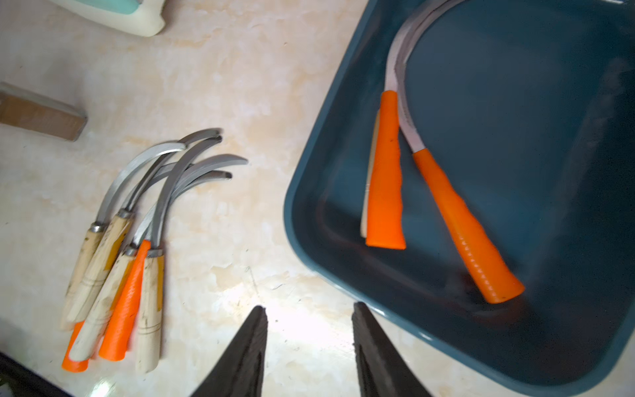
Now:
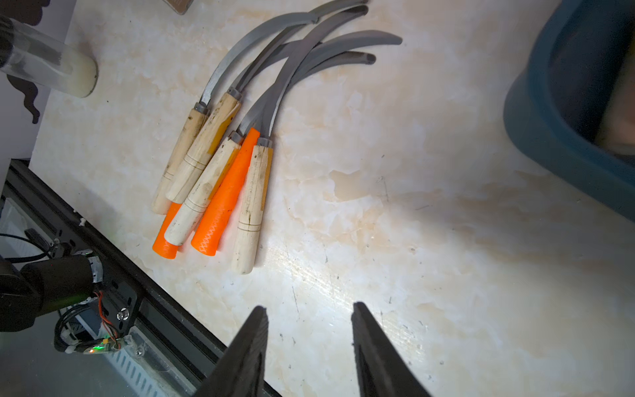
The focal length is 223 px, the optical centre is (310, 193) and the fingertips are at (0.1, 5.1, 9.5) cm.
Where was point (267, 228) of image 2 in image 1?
[168, 322]
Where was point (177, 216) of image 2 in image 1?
[80, 334]
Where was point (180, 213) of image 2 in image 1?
[82, 331]
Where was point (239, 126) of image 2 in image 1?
[133, 239]
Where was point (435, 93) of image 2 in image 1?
[274, 199]
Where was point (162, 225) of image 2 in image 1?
[69, 342]
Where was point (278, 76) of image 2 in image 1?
[161, 193]
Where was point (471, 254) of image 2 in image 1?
[313, 317]
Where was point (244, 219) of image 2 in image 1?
[142, 324]
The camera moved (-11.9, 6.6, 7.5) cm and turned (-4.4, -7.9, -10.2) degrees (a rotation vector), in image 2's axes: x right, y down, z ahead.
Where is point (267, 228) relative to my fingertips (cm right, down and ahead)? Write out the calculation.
In image 1: (168, 322)
Lens distortion: small
Without the rotation = (168, 322) rotated by (4.4, 7.9, 10.2) degrees = (195, 270)
Shift in x = 195 − 267 = -72 px
Pixels from centre = 195 − 310 = -115 px
Depth = (focal length × move right − pixels from centre × move ahead) ÷ shift = (223 × (-11.9) − (-115) × 7.5) ÷ (-72) = (-2653.7 − (-862.5)) ÷ (-72) = -1791.2 ÷ (-72) = 24.9 cm
Right of the camera ≈ -4.8 cm
Down from the camera ≈ 3.6 cm
From the fingertips = (right, down, depth) − fingertips = (-4.8, 3.6, 24.9) − (0.1, 5.1, 9.5) = (-4.9, -1.5, 15.4) cm
Between the fingers? no
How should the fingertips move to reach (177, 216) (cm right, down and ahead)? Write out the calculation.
In image 1: (80, 334)
Lens distortion: small
Without the rotation = (80, 334) rotated by (4.4, 7.9, 10.2) degrees = (126, 263)
Shift in x = 126 − 177 = -51 px
Pixels from centre = 126 − 310 = -184 px
Depth = (focal length × move right − pixels from centre × move ahead) ÷ shift = (223 × (-11.9) − (-184) × 7.5) ÷ (-51) = (-2653.7 − (-1380)) ÷ (-51) = -1273.7 ÷ (-51) = 25.0 cm
Right of the camera ≈ -15.0 cm
Down from the camera ≈ 2.4 cm
From the fingertips = (right, down, depth) − fingertips = (-15.0, 2.4, 25.0) − (0.1, 5.1, 9.5) = (-15.1, -2.7, 15.5) cm
Between the fingers? no
